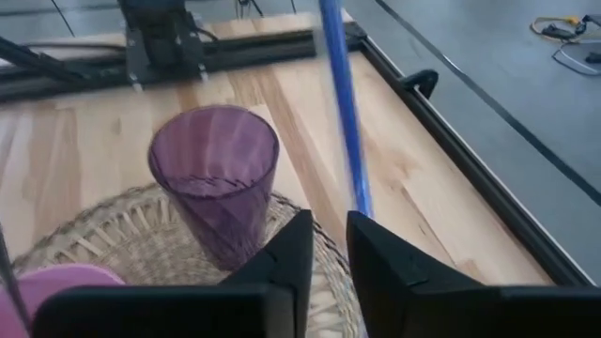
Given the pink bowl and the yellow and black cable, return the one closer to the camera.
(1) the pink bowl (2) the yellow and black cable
1
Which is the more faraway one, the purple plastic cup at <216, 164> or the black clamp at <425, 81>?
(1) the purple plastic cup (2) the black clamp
2
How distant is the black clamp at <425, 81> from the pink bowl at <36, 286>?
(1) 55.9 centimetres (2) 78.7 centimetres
1
